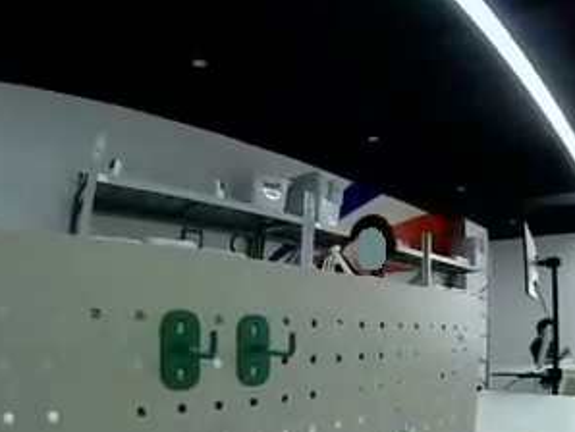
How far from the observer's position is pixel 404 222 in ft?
14.384

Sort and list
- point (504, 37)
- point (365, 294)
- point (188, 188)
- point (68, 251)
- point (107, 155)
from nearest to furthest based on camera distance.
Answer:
point (68, 251) < point (365, 294) < point (504, 37) < point (107, 155) < point (188, 188)

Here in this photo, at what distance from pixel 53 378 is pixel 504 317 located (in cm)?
554.0

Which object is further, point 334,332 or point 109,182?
point 109,182

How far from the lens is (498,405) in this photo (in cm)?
136.9

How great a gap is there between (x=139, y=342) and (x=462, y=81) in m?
3.046

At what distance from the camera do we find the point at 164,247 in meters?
0.227

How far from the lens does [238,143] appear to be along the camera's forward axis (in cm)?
333.2

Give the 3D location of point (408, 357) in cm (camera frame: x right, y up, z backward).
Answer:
(10.9, -12.9, -34.5)

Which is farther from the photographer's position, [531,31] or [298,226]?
[298,226]

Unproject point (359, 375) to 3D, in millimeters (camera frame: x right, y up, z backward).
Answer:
(55, -126, -303)

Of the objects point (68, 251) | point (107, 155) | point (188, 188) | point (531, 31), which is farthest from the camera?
point (188, 188)

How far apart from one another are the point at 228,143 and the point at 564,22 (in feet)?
8.412

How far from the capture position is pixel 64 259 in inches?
7.51

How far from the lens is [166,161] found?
289.9 centimetres

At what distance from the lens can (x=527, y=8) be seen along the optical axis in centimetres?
194.4

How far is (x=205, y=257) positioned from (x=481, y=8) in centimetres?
202.2

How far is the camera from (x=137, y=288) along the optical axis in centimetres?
21.3

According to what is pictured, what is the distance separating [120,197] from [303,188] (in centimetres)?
128.8

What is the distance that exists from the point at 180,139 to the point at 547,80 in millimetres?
2567

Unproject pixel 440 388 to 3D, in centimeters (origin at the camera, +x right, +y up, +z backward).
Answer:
(15.6, -17.7, -37.3)

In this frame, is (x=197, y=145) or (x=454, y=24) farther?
(x=197, y=145)

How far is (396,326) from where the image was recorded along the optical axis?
34.3 cm
